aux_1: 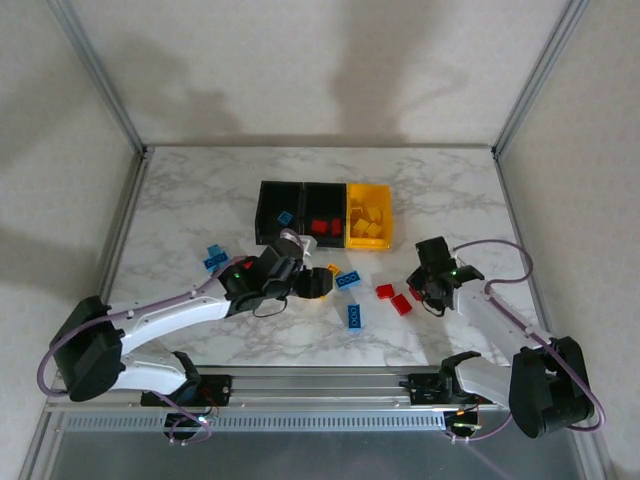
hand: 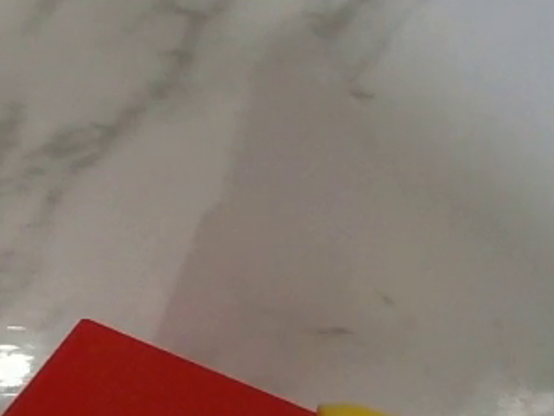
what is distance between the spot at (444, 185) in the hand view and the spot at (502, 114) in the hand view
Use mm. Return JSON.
{"value_mm": 14}
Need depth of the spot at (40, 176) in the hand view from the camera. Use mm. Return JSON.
{"value_mm": 132}
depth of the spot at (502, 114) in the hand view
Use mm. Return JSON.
{"value_mm": 122}
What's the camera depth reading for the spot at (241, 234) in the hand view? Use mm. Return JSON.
{"value_mm": 130}
